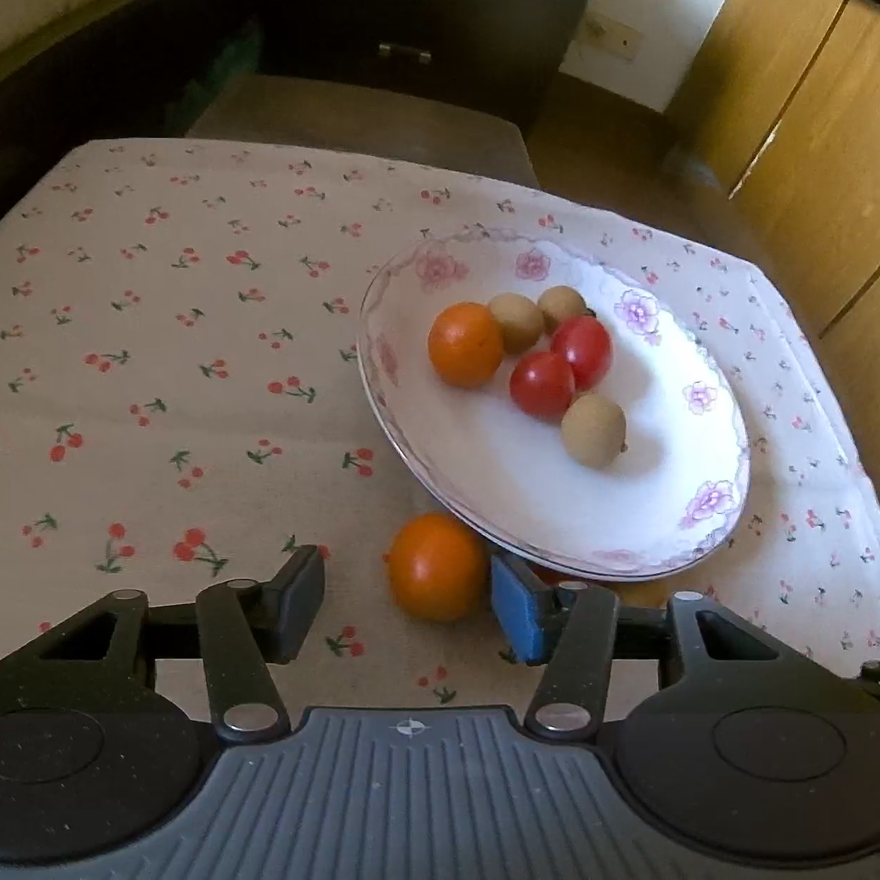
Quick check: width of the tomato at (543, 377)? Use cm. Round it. 3 centimetres
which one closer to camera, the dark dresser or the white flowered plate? The white flowered plate
